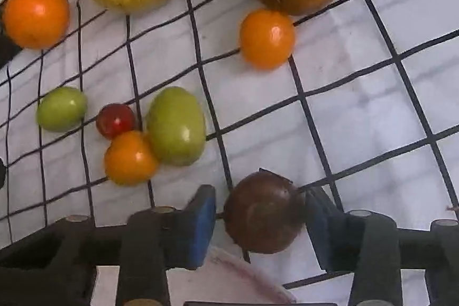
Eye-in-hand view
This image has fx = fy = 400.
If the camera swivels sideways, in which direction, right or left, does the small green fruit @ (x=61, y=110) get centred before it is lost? left
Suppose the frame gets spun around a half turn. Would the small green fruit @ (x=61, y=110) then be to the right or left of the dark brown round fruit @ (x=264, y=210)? right
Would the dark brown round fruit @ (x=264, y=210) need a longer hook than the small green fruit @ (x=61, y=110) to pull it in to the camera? no
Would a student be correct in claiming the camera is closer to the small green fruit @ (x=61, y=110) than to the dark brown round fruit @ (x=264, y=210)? no
